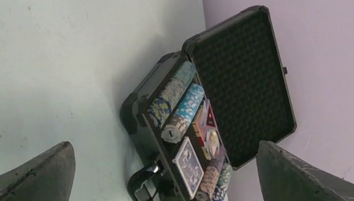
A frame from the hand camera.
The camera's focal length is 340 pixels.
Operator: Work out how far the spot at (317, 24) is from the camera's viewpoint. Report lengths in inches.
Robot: 32.8 inches.
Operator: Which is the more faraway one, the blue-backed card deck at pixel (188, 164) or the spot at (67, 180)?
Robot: The blue-backed card deck at pixel (188, 164).
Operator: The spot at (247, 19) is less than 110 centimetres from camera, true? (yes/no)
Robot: Yes.
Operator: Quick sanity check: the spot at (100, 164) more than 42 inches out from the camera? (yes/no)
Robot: No.
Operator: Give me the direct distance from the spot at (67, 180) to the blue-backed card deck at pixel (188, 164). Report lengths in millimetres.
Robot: 472 millimetres.
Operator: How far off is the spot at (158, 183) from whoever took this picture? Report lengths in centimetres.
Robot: 56.3 centimetres.
